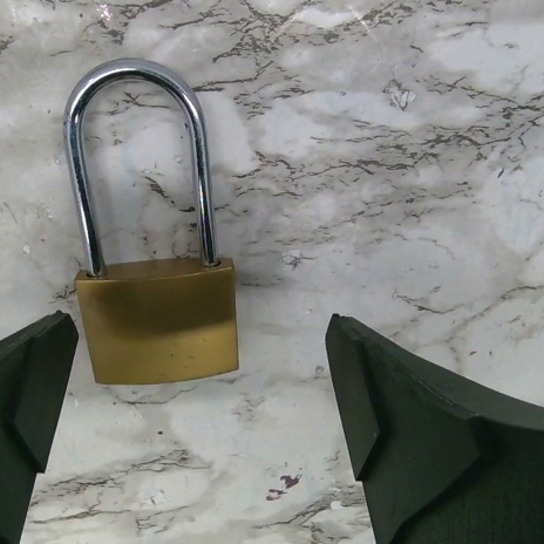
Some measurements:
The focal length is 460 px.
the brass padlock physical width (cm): 4.7
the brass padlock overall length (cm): 11.4
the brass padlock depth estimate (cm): 16.7
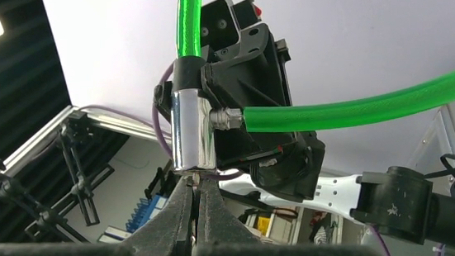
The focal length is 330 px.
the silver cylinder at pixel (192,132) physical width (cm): 1.9
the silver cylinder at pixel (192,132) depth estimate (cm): 14.4
